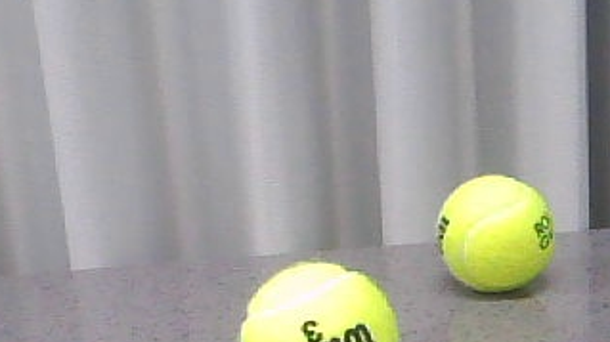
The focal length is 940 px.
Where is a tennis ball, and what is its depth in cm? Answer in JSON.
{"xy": [494, 222], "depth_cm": 51.6}
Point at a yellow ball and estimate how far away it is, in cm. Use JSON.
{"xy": [316, 316], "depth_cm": 37.5}
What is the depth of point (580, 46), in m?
0.627
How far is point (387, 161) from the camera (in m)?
0.663
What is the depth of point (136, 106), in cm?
66.8
